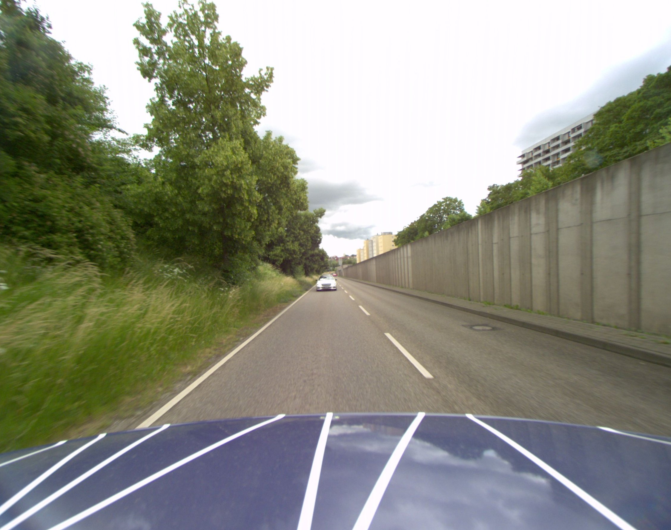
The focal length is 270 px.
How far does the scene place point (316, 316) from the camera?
10.7m

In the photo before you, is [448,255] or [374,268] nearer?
[448,255]

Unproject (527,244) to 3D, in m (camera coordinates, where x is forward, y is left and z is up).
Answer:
(8.04, -5.56, 0.57)

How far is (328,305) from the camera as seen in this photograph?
1408 cm

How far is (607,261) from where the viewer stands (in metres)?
5.79

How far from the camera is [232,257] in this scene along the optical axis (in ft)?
42.0

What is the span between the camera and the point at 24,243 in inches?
215

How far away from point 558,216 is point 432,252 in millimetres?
8462

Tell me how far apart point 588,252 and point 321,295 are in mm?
16028

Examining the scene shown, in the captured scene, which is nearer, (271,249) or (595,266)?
(595,266)

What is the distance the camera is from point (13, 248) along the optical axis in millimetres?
5382

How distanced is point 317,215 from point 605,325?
27.1m

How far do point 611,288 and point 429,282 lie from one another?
10282 millimetres

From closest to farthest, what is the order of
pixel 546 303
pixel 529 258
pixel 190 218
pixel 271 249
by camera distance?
pixel 546 303
pixel 529 258
pixel 190 218
pixel 271 249

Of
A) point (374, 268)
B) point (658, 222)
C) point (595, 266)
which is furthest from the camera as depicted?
point (374, 268)

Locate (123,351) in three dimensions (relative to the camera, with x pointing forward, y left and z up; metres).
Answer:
(4.04, 3.26, -1.34)

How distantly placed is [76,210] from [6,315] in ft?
12.5

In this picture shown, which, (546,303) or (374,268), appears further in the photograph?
(374,268)

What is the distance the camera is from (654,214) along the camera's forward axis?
4967mm

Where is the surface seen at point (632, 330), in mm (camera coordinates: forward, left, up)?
(5316, -5723, -1281)

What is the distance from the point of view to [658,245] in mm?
4911

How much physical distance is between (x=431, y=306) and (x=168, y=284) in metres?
10.5

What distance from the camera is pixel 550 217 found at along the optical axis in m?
7.19
